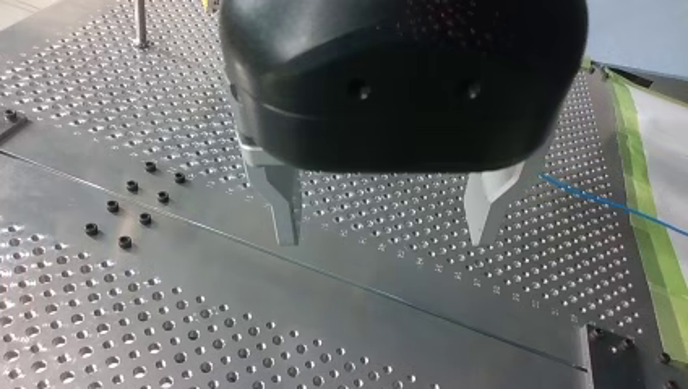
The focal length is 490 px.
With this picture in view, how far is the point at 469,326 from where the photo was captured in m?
0.45

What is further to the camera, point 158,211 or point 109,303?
point 158,211

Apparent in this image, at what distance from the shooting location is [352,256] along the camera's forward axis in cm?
46.7

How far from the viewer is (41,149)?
461 millimetres

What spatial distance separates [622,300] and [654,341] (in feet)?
0.16

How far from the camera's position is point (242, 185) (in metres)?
0.49

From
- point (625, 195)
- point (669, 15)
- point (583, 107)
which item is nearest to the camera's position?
point (625, 195)

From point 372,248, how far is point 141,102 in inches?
11.84

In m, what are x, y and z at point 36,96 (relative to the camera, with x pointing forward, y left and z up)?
(0.508, 0.322, 0.117)

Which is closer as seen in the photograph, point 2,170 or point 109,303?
point 109,303

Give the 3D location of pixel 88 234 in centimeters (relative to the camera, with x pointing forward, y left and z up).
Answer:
(41.0, 21.6, -2.0)

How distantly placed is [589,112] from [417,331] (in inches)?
22.46

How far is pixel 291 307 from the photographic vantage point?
0.41 m

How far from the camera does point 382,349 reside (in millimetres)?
405

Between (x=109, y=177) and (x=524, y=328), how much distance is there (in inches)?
16.14

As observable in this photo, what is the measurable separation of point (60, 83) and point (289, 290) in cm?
34.8

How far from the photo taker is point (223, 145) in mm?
529

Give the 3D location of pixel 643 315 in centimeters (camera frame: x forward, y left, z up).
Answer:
(51.1, -30.3, -10.9)

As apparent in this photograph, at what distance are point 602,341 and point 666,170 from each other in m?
0.41

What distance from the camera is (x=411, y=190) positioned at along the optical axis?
55.6 cm

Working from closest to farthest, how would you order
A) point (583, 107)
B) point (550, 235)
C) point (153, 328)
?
point (153, 328)
point (550, 235)
point (583, 107)

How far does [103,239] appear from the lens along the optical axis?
0.41 m

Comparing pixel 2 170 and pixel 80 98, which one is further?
pixel 80 98
